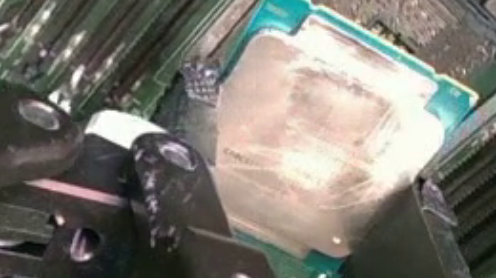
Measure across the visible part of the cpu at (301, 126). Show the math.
Real span ≈ 4.2 cm
Opposite edges: (220, 81), (404, 185)
Span in the image = √((404 - 220)² + (185 - 81)²) = 211 px
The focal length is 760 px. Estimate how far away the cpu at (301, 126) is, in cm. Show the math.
Distance from the camera = focal length · real span / span in the image = 760 · 4.2 / 211 = 15.1 cm
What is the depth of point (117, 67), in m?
0.20
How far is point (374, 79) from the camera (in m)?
0.14
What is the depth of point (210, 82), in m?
0.14
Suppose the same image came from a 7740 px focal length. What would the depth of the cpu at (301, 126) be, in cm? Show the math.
Distance from the camera = focal length · real span / span in the image = 7740 · 4.2 / 211 = 154.1 cm
